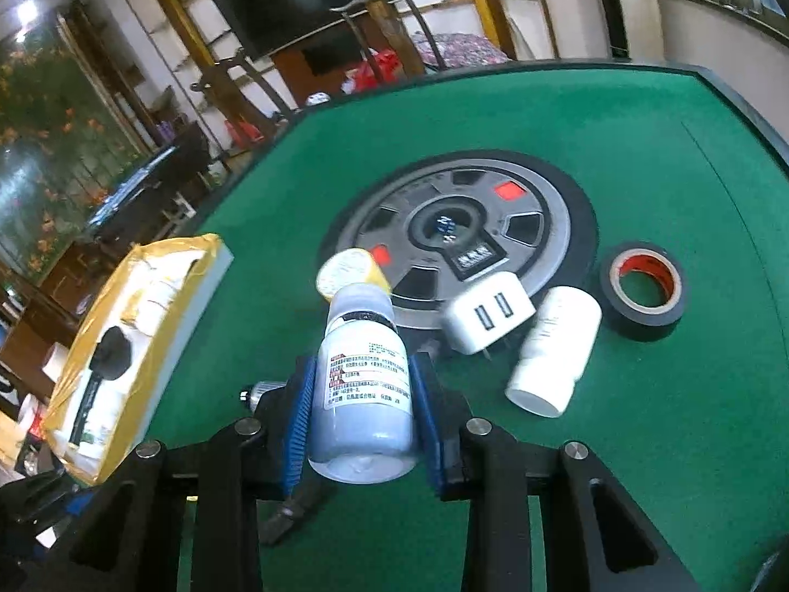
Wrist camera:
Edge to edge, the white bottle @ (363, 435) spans 2.8 centimeters.
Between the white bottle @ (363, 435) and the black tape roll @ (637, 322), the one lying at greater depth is the black tape roll.
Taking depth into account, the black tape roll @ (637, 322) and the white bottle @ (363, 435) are 14.5 centimeters apart.
